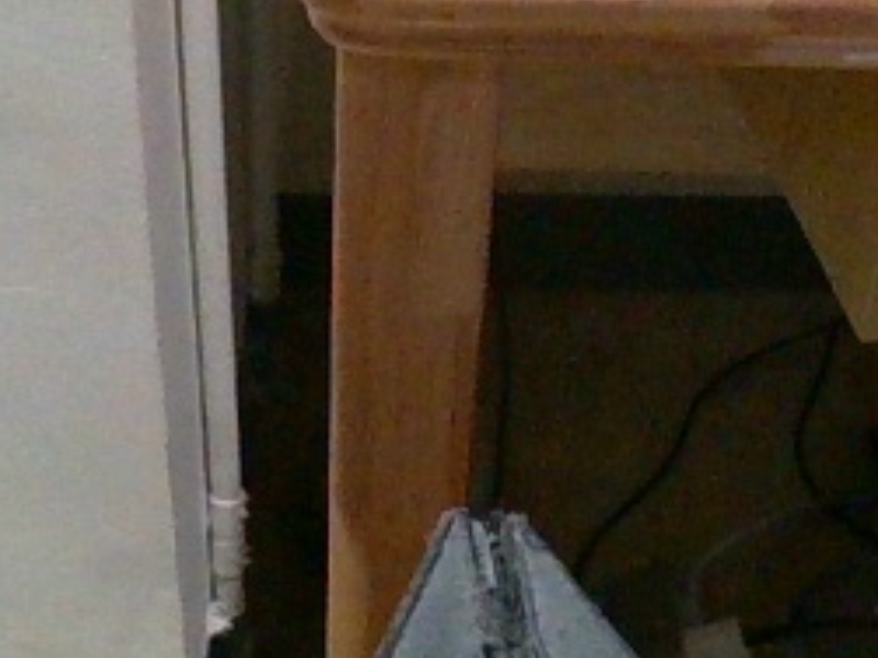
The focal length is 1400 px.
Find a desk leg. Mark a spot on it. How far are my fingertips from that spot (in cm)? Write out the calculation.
Where the fingertips would meet: at (474, 566), depth ~ 10.2 cm
Desk leg: at (418, 120), depth ~ 31.5 cm
Forward = object depth - fingertip depth = 31.5 - 10.2 = 21.3 cm
Right of the fingertips ~ 0.6 cm
Down from the fingertips ~ -5.5 cm
Straight-line distance = sqrt(forward**2 + right**2 + down**2) = sqrt(21.3**2 + 0.6**2 + (-5.5)**2) = 22.0 cm
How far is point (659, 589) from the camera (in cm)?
116.4
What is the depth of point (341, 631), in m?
0.423
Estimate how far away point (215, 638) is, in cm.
91.8
